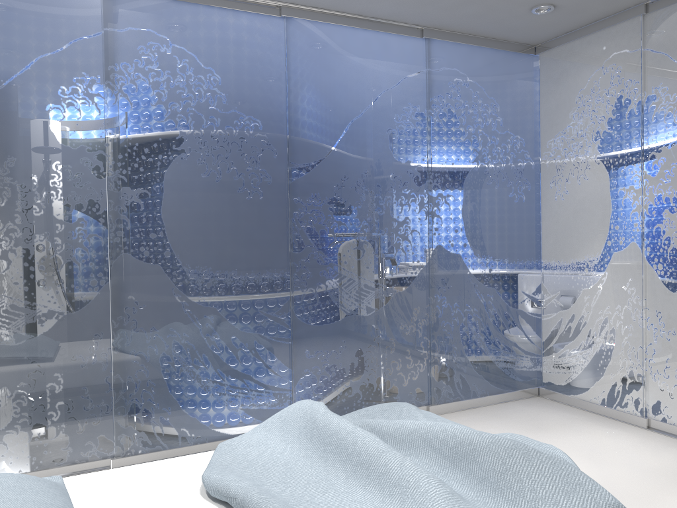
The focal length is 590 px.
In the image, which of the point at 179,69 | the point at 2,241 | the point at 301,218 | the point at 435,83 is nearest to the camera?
the point at 2,241

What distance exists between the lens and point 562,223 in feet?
14.4

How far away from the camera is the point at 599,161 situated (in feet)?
13.4

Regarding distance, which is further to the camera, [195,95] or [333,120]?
[333,120]

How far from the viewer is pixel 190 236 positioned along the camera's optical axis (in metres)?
3.45

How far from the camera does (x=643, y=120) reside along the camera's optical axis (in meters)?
3.78

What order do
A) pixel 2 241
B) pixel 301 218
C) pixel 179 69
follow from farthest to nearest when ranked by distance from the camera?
pixel 301 218 > pixel 179 69 > pixel 2 241

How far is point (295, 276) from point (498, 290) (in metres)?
1.66

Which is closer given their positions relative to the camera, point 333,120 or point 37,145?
point 37,145

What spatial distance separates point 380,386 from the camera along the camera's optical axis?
402 cm

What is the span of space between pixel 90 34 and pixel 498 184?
9.60 ft

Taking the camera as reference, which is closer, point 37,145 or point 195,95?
point 37,145

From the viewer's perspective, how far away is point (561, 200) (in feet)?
14.4

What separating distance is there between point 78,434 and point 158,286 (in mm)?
908

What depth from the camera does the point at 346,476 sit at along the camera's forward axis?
78.7 inches

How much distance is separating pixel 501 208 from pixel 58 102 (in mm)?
3067

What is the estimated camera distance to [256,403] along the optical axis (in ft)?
12.0

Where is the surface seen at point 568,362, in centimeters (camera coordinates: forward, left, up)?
(437, -172, -81)

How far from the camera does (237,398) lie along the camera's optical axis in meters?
3.60

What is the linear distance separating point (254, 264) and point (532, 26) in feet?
8.44

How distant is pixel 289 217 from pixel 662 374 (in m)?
2.57

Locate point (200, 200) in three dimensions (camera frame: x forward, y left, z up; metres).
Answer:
(3.48, 0.82, 0.32)

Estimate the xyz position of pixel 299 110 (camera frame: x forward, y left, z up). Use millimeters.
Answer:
(3724, 246, 913)
